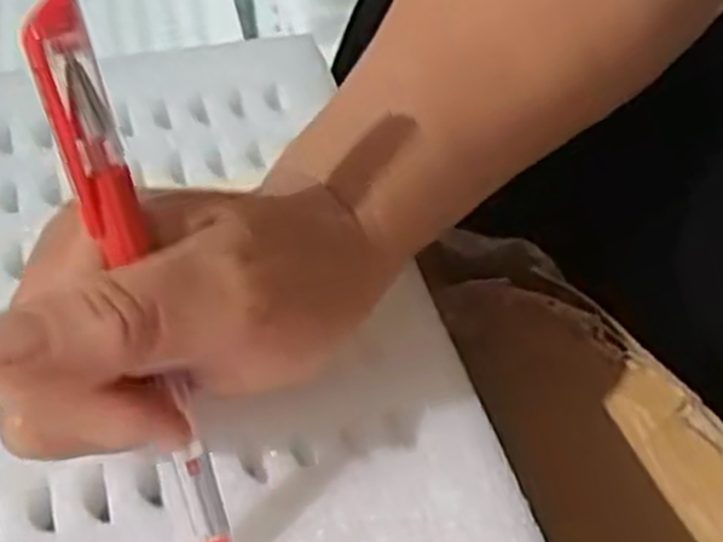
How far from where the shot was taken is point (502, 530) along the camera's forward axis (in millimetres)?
267

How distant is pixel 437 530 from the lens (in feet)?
0.866

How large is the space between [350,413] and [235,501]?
1.78 inches

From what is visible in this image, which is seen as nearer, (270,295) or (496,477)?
(270,295)

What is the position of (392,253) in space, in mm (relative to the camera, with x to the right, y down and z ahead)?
(9, -5, 264)

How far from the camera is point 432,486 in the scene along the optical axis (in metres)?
0.272

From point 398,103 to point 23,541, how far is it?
160 mm

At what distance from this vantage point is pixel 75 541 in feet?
0.822

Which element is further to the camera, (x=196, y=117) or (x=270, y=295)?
(x=196, y=117)

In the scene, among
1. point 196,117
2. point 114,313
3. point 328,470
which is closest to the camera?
point 114,313

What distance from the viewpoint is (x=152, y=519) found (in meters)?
0.256

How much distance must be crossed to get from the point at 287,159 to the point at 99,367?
0.108 meters

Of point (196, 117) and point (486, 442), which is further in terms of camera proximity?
point (196, 117)

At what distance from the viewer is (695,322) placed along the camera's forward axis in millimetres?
428

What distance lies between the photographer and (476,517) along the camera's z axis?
0.879 ft

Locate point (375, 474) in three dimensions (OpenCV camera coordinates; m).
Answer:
(0.004, 0.059, 0.272)

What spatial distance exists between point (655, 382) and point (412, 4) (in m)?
0.160

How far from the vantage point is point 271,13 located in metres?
1.018

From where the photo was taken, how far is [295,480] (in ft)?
0.882

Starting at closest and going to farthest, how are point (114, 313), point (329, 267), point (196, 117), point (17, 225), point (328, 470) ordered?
point (114, 313) → point (329, 267) → point (328, 470) → point (17, 225) → point (196, 117)

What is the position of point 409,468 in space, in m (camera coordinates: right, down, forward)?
(0.014, 0.058, 0.275)

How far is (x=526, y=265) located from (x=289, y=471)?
141mm

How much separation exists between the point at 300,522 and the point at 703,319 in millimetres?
245
